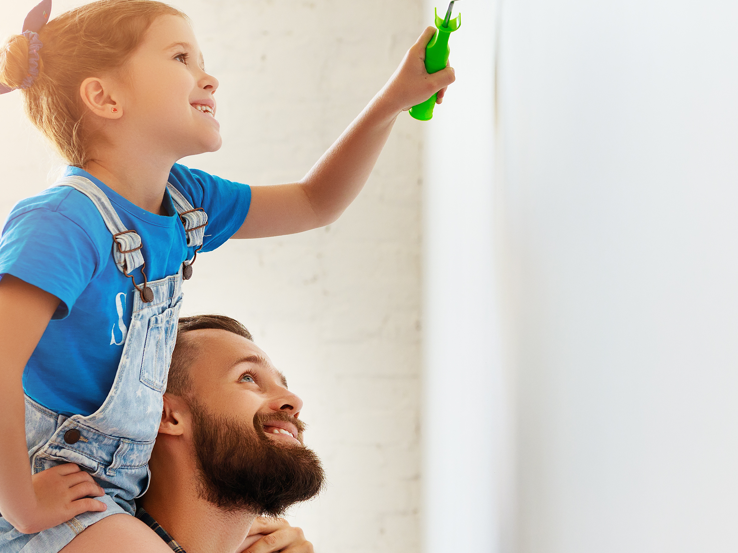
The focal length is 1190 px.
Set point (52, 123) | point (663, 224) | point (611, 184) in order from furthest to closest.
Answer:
point (52, 123), point (611, 184), point (663, 224)

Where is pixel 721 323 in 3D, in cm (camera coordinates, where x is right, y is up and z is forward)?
(16, -2, 55)

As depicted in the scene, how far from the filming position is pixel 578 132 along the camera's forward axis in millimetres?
903

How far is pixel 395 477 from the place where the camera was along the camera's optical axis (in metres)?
2.92

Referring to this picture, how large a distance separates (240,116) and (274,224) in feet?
4.57

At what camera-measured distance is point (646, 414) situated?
0.69 meters

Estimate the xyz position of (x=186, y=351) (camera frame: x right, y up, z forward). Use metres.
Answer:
(-0.23, -0.10, 1.54)

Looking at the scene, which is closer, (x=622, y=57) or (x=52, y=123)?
(x=622, y=57)

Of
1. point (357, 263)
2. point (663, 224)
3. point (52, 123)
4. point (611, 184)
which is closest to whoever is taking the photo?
point (663, 224)

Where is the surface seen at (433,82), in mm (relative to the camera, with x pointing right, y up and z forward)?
(79, 233, 1436)

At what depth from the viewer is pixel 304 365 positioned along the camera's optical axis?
295 cm

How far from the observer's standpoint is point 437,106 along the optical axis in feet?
7.31

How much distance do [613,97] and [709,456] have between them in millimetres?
304

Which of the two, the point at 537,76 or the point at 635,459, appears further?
the point at 537,76

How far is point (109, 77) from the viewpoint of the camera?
1.40m

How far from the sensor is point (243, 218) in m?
1.63

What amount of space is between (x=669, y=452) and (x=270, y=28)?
2.52 m

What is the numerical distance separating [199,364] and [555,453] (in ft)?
2.17

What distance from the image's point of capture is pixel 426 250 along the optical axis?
2821mm

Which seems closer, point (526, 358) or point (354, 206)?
point (526, 358)

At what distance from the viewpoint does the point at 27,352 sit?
1.21 metres

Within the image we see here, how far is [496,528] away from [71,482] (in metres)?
0.49

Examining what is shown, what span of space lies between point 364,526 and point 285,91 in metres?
1.10
